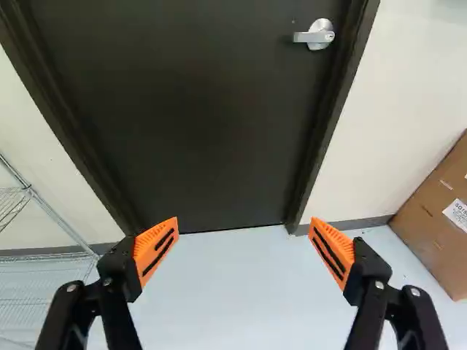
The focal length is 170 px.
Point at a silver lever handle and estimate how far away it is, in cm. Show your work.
Position in the image: (319, 36)
Endpoints: (310, 28), (321, 48)
Span in the image = √((321 - 310)² + (48 - 28)²) = 23 px
Physical span ≈ 7.1 cm
Depth = focal length × physical span / span in the image = 170 × 7.1 / 23 = 52.5 cm
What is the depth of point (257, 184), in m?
0.925
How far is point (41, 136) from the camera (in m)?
0.629
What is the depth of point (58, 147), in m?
0.654
